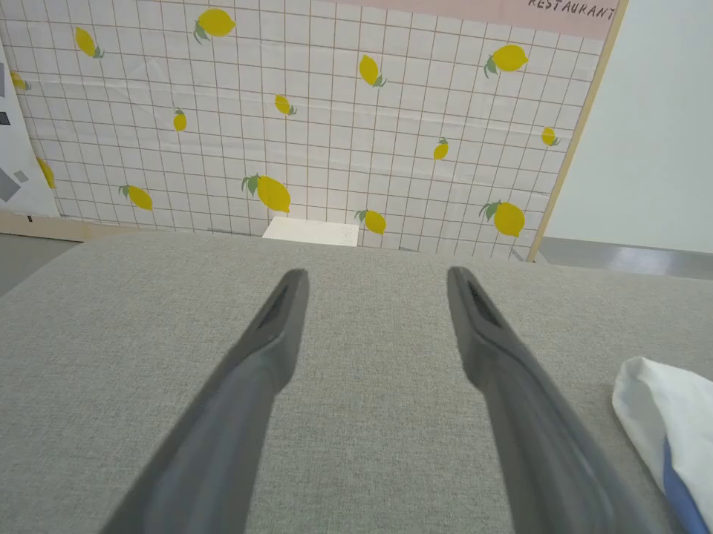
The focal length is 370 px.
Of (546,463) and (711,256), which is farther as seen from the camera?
(711,256)

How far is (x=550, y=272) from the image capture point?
1.344 feet

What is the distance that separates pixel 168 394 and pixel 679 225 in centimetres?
143.0

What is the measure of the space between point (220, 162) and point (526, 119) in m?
0.71

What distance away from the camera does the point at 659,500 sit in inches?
7.64

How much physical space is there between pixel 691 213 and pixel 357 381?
1333 mm

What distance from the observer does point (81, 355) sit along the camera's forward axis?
26.0cm

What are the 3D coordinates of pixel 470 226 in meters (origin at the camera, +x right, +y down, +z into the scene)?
(0.293, -0.106, 0.936)

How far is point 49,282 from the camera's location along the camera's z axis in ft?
1.10

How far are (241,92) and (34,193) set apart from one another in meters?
0.64

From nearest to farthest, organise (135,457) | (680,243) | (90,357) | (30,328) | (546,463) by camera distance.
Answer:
(546,463) → (135,457) → (90,357) → (30,328) → (680,243)

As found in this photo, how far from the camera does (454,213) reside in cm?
91.7

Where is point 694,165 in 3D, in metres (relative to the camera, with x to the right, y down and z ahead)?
(0.965, -0.291, 0.984)

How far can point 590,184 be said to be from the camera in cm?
103.3

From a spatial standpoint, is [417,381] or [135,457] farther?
[417,381]

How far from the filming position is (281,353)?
0.292 ft

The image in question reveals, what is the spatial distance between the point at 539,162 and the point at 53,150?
1171 mm

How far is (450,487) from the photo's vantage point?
19.7cm

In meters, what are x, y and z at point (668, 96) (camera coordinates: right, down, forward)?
(0.812, -0.444, 0.892)

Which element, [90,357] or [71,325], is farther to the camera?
[71,325]

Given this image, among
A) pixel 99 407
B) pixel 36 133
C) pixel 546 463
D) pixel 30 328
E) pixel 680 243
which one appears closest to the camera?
pixel 546 463

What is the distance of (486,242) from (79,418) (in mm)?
912

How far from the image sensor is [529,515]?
6.9 centimetres
